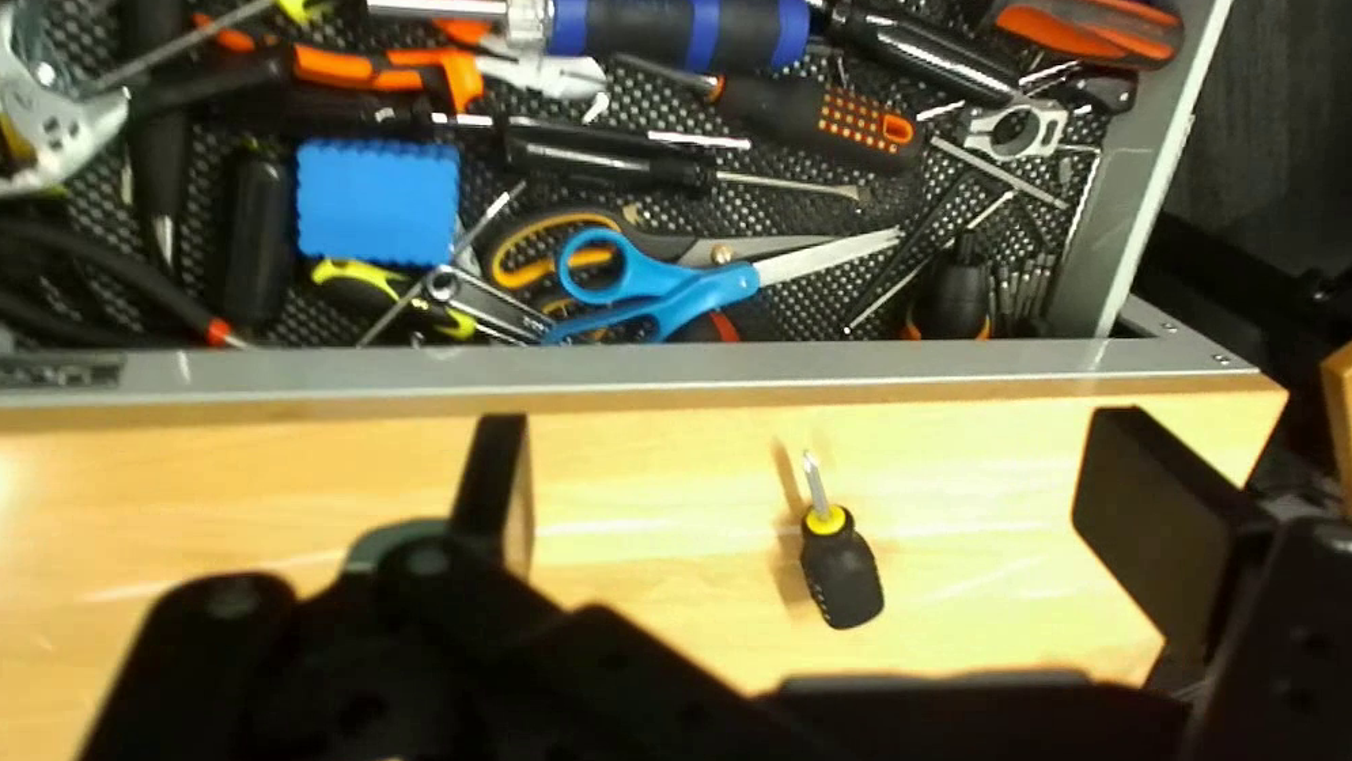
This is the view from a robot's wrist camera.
[request] Any idea how wide the blue block is?
[reply] 2.7 inches.
